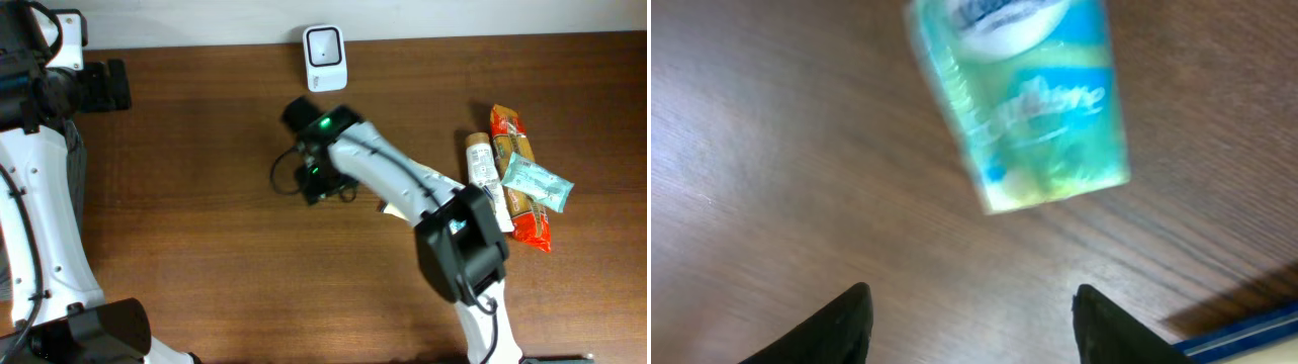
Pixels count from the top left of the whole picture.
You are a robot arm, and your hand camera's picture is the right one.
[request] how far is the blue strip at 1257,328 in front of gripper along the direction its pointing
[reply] 1.7 inches
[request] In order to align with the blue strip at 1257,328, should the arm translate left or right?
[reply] Right
